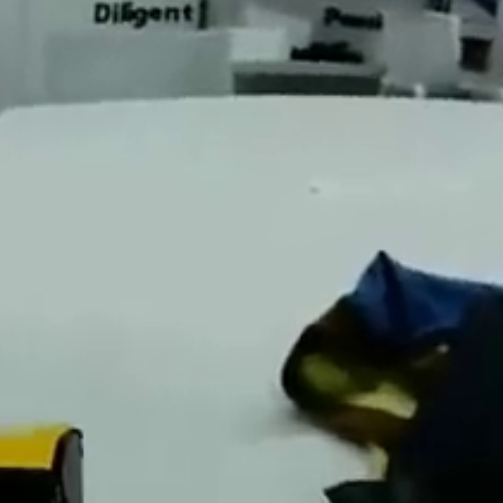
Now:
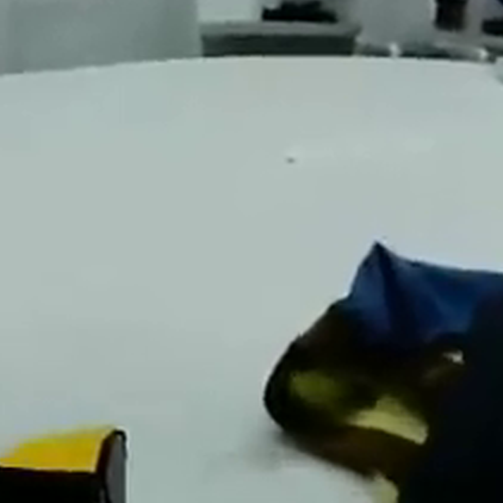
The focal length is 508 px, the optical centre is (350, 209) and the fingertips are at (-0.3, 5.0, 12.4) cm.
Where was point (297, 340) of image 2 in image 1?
[309, 328]
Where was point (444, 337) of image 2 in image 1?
[435, 332]
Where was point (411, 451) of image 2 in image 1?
[401, 424]
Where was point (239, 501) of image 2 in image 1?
[250, 464]
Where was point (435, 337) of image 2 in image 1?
[427, 332]
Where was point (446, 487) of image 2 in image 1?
[431, 454]
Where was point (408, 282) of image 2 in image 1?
[408, 286]
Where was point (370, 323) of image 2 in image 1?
[372, 318]
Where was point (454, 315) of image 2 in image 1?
[445, 314]
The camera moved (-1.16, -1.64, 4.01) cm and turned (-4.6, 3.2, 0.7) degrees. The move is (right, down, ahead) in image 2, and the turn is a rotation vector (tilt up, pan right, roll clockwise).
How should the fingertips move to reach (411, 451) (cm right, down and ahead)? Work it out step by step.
In image 1: (401, 424)
Lens distortion: too large to triangulate
Estimated depth ≈ 19.7 cm
Right of the camera ≈ 2.6 cm
Down from the camera ≈ 10.3 cm
From the fingertips = (right, down, depth) - fingertips = (2.6, 10.3, 19.7) - (-0.3, 5.0, 12.4) = (2.9, 5.3, 7.3) cm
Between the fingers? no
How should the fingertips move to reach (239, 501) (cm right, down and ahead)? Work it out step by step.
In image 1: (250, 464)
Lens distortion: too large to triangulate
Estimated depth ≈ 17.3 cm
Right of the camera ≈ -4.4 cm
Down from the camera ≈ 11.6 cm
From the fingertips = (right, down, depth) - fingertips = (-4.4, 11.6, 17.3) - (-0.3, 5.0, 12.4) = (-4.1, 6.6, 4.9) cm
Between the fingers? no
